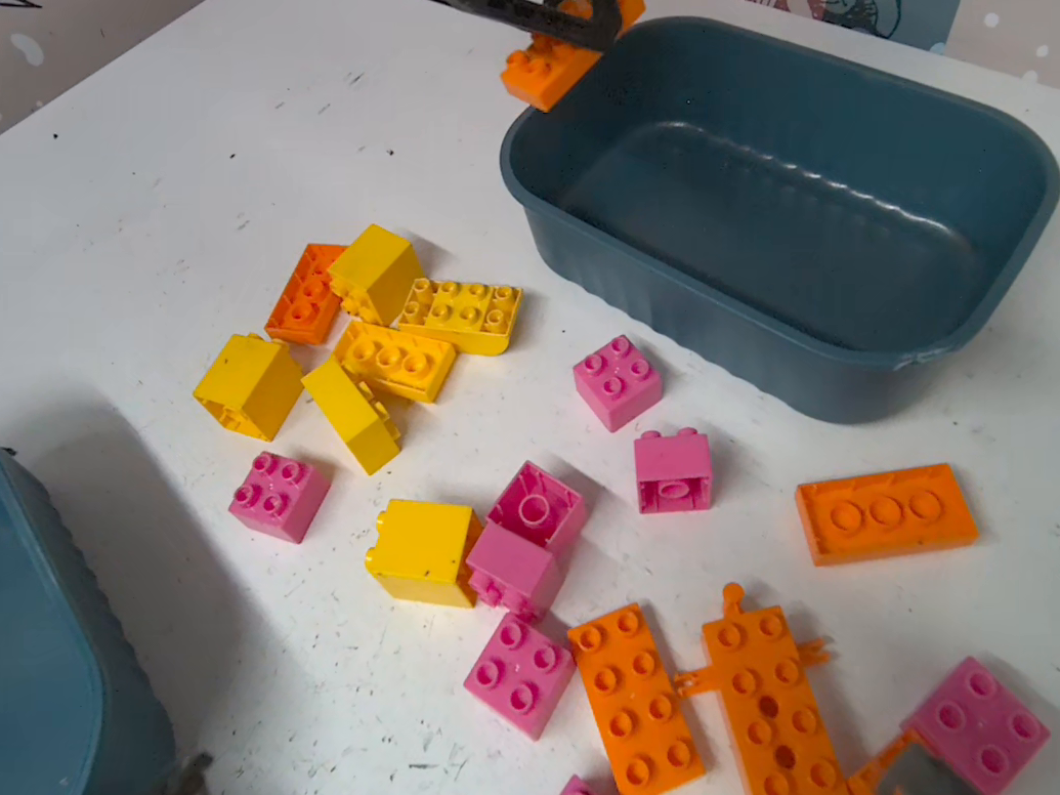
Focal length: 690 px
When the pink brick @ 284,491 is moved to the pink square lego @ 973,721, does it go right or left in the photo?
Right.
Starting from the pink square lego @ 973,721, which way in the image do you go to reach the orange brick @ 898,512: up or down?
Up.
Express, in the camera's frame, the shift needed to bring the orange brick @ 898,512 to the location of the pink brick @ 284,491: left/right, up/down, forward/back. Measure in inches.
Left 10.6 inches, then up 0.1 inches, then forward 1.7 inches.
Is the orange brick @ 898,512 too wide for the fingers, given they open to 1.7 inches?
Nope.
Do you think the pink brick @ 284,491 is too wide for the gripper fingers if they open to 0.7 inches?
Yep.
